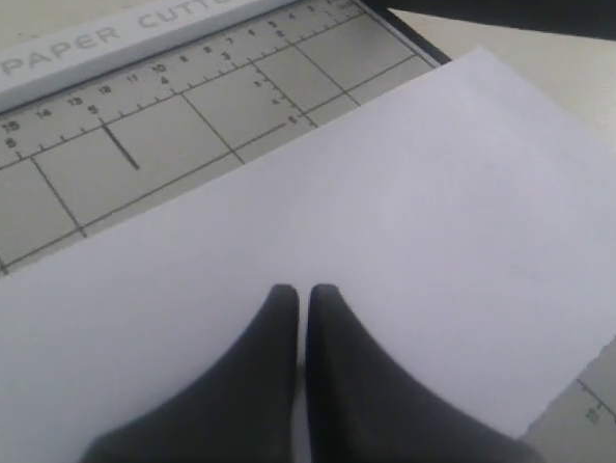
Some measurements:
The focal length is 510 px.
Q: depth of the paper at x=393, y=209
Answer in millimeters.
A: 156
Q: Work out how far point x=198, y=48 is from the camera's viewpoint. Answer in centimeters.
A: 19
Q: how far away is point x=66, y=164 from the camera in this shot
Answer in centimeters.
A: 15
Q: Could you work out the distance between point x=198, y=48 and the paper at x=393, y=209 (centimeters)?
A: 10
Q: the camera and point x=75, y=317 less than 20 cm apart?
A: yes
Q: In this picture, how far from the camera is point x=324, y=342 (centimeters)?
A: 9
